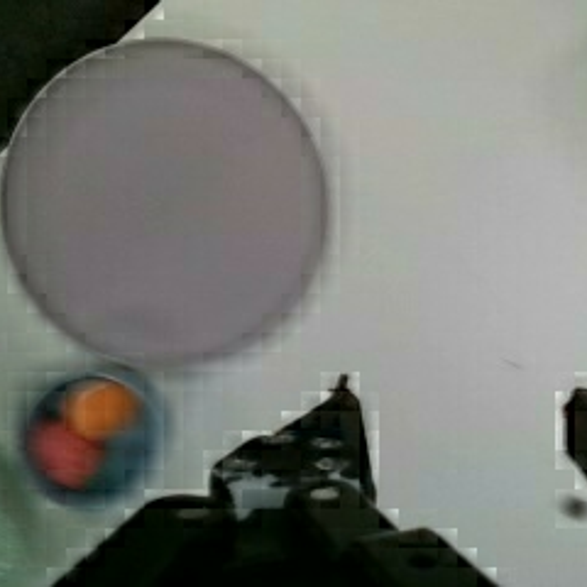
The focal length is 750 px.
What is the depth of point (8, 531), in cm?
52.8
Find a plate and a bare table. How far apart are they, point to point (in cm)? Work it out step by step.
Plate: at (165, 201), depth ≈ 53.6 cm
Bare table: at (524, 221), depth ≈ 56.1 cm
Difference across the image ≈ 26.3 cm
Depth difference = 56.1 - 53.6 = 2.5 cm
Distance = √(difference across the image² + depth difference²) = √(26.3² + 2.5²) = 26.4 cm
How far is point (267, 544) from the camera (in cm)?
10.6
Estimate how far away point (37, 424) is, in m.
0.536
